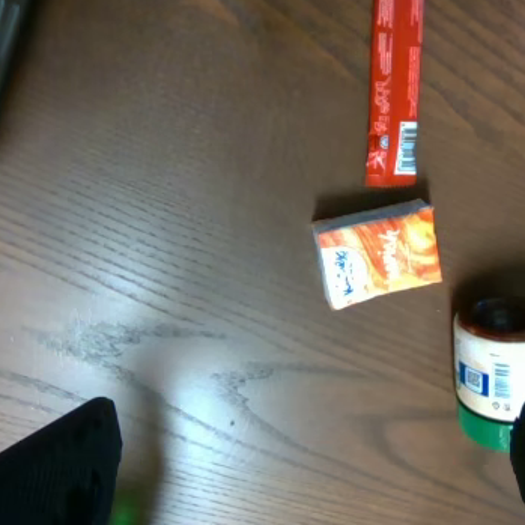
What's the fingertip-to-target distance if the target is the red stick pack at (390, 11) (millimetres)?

257 millimetres.

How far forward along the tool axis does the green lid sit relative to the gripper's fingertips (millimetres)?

166 millimetres.

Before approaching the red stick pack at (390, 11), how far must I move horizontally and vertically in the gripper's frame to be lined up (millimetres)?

Right 45 millimetres, up 75 millimetres.

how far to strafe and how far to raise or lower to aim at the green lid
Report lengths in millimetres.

Right 116 millimetres, down 174 millimetres.

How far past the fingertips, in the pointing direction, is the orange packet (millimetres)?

195 millimetres.

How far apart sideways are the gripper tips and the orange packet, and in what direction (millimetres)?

Right 39 millimetres.

